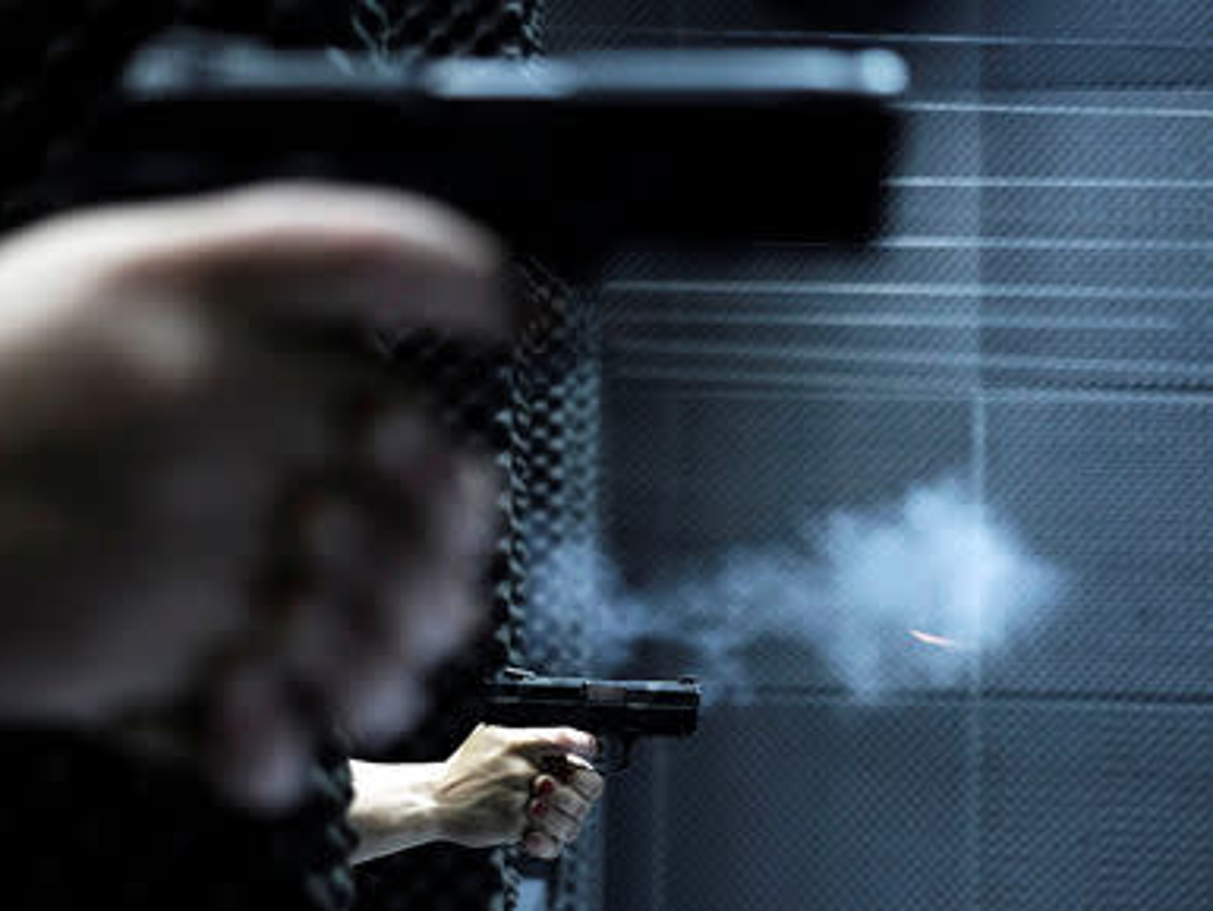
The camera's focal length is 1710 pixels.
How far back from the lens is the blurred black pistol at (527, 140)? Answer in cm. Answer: Estimated at 41.8 cm.
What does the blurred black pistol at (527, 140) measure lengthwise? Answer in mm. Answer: It's about 190 mm long.
